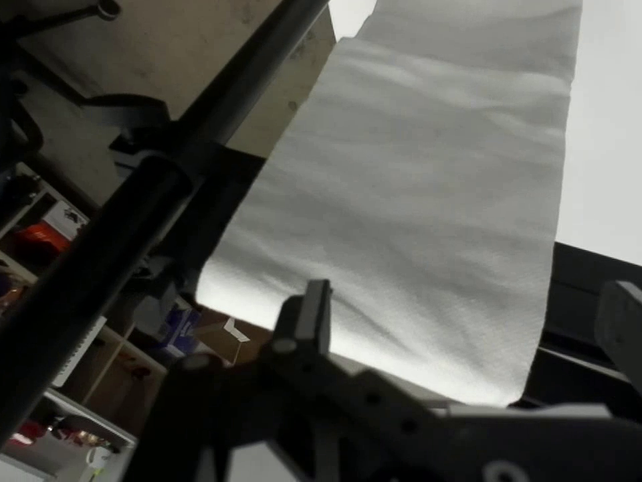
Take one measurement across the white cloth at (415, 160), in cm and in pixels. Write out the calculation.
Real span ≈ 14.8 cm
Edge pixels: (295, 116), (558, 214)
Apparent span = √((558 − 295)² + (214 − 116)²) = 281 px
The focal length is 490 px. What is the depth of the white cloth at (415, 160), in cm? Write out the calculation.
Distance = focal length × real span / apparent span = 490 × 14.8 / 281 = 25.8 cm
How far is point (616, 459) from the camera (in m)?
0.085
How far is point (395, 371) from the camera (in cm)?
20.4
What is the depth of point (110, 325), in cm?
233.4
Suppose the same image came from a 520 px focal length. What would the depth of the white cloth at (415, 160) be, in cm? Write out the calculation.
Distance = focal length × real span / apparent span = 520 × 14.8 / 281 = 27.4 cm
